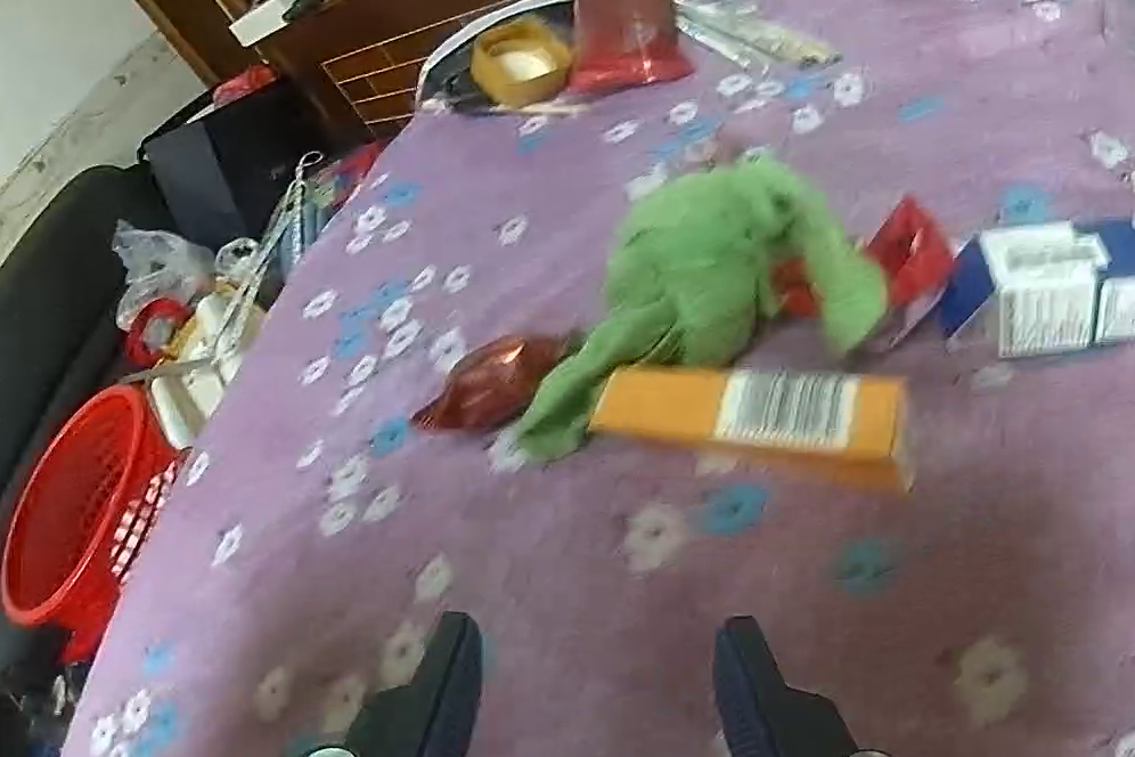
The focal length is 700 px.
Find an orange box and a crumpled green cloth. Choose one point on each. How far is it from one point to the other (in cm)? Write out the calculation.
Orange box: at (756, 416), depth ≈ 21.3 cm
Crumpled green cloth: at (710, 279), depth ≈ 25.1 cm
Difference in the image plane ≈ 5.3 cm
Depth difference = 25.1 − 21.3 = 3.8 cm
Distance = √(difference in the image plane² + depth difference²) = √(5.3² + 3.8²) = 6.5 cm
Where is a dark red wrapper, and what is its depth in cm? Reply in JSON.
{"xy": [493, 382], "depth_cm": 29.8}
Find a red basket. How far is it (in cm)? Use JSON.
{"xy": [83, 496], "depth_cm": 50.9}
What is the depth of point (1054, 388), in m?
0.22
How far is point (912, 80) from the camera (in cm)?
34.4
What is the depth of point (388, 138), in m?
1.11
